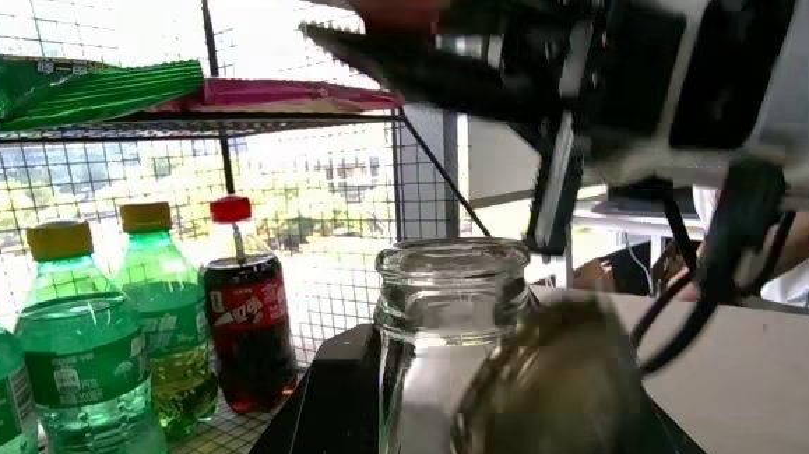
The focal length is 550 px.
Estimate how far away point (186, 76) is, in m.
0.214
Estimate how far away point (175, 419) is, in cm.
37.8
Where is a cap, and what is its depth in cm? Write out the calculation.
Position in the image: (56, 239)
Endpoints: (57, 221), (61, 257)
Span in the image = sqrt((61 - 57)^2 + (257 - 221)^2) = 36 px
Actual span ≈ 1.9 cm
Distance from the camera = focal length * actual span / span in the image = 550 * 1.9 / 36 = 29.0 cm
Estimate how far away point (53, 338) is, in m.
0.281
